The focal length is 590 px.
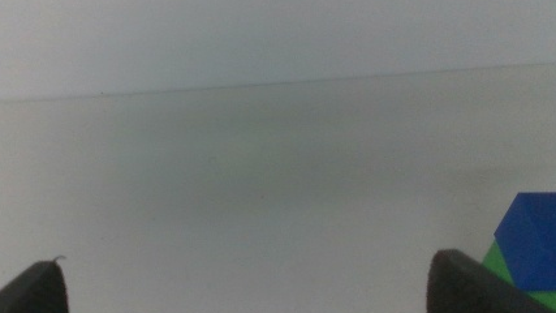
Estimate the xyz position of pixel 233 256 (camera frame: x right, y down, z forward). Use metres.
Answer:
(-0.042, 0.094, 0.556)

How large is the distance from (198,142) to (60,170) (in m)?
0.15

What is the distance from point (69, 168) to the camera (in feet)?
2.01

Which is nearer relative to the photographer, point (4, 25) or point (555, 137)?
point (4, 25)

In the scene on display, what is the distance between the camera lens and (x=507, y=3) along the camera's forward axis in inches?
27.52

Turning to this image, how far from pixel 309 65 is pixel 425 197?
8.20 inches

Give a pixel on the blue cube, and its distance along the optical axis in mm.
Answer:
[554,238], 410 mm

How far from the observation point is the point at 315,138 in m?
0.67

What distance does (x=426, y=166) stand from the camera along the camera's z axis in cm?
65.5

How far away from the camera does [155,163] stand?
627 millimetres

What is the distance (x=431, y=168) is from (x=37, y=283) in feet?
1.93

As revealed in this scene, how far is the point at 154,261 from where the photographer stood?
54.5cm

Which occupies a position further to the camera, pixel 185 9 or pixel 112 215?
pixel 185 9

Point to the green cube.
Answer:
[541, 295]

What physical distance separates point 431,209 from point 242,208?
7.51 inches

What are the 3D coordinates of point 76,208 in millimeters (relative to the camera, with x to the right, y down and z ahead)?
(-202, 52, 579)

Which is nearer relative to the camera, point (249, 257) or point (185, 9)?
point (249, 257)

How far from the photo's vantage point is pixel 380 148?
0.67 meters

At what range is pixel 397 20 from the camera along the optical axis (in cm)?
68.7
